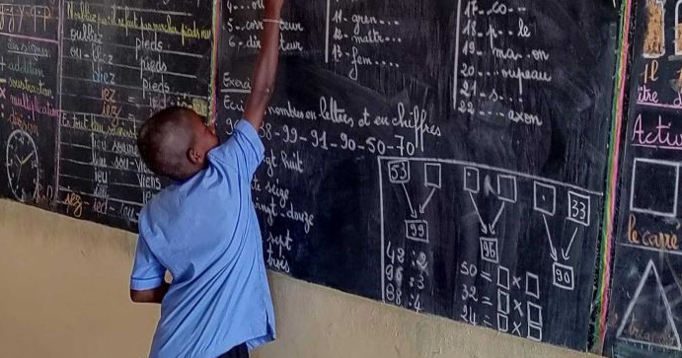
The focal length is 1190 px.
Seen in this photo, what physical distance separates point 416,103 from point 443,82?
9 cm

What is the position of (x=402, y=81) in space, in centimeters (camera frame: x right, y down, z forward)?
(14, -22, 276)

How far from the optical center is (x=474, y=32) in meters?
2.61

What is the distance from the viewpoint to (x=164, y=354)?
290 centimetres

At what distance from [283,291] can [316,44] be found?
0.66 meters

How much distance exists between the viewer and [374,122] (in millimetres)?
2830

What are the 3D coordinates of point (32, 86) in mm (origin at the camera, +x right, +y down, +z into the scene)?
(-1039, -311, 3932)

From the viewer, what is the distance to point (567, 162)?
8.08 ft

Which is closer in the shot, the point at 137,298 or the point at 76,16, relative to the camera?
the point at 137,298

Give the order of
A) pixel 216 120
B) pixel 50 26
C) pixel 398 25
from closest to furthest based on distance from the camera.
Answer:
pixel 398 25, pixel 216 120, pixel 50 26

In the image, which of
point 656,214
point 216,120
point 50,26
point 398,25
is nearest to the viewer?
point 656,214

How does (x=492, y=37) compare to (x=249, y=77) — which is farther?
(x=249, y=77)

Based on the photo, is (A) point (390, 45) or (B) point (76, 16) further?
(B) point (76, 16)

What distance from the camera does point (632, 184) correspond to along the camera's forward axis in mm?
2353

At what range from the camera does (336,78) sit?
2910 millimetres

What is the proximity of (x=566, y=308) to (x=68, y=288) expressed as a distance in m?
1.96

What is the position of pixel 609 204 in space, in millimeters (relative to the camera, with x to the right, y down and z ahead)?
(518, 48, 2393)

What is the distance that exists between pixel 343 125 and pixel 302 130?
0.49 feet

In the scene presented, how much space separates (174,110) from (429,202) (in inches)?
24.9

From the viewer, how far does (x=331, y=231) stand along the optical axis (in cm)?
297

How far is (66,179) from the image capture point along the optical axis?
3.81 m

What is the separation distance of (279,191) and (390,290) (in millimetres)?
439

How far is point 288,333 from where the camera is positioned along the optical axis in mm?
3133
